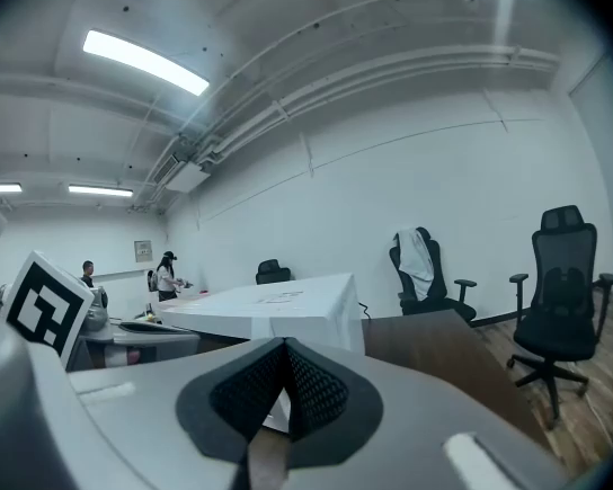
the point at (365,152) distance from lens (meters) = 1.80
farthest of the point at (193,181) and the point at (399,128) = point at (193,181)
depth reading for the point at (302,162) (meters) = 2.12
